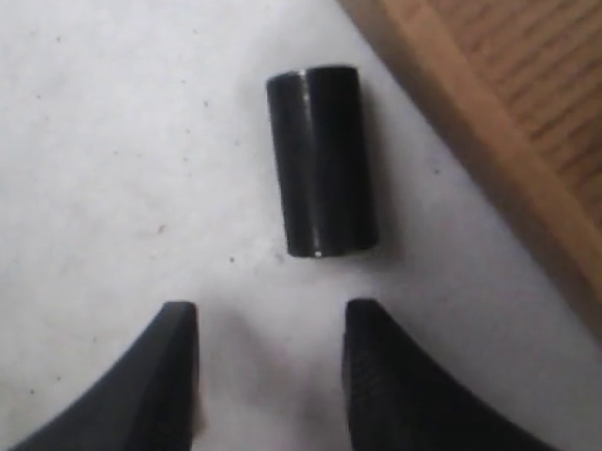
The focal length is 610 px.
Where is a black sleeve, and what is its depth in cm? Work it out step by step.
Pixel: (321, 163)
Edge pixels: (310, 69), (334, 255)
Apparent size = √((334 − 310)² + (255 − 69)²) = 188 px
Physical size ≈ 3.4 cm
Depth = focal length × physical size / apparent size = 610 × 3.4 / 188 = 11.0 cm
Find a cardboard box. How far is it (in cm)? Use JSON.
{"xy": [428, 59], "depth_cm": 8.3}
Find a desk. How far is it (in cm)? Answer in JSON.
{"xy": [47, 88], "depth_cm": 12.8}
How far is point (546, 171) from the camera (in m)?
0.083
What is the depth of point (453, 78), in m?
0.083
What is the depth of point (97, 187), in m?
0.128
